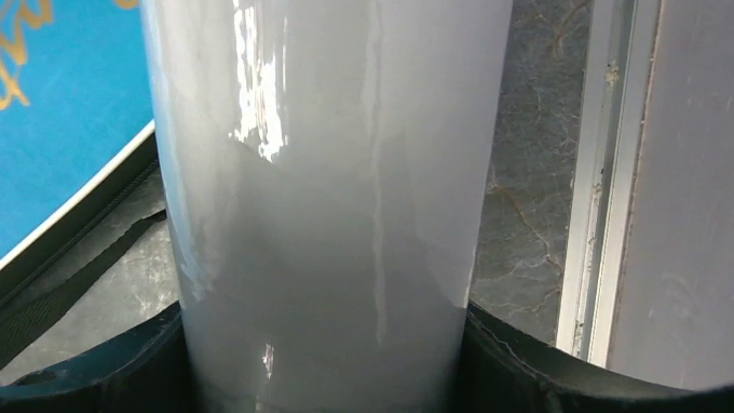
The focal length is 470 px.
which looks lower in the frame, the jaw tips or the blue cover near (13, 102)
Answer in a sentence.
In the frame, the jaw tips appear lower than the blue cover near (13, 102).
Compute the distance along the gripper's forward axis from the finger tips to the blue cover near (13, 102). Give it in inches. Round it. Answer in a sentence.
Measured along the approach axis, the fingertips are short of the blue cover near (13, 102) by 2 in.
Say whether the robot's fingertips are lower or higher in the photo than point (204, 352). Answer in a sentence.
The robot's fingertips are higher in the photo.
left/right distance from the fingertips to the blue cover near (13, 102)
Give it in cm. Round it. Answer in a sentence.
The TCP must translate sideways to align with the blue cover near (13, 102), by 11 cm left.
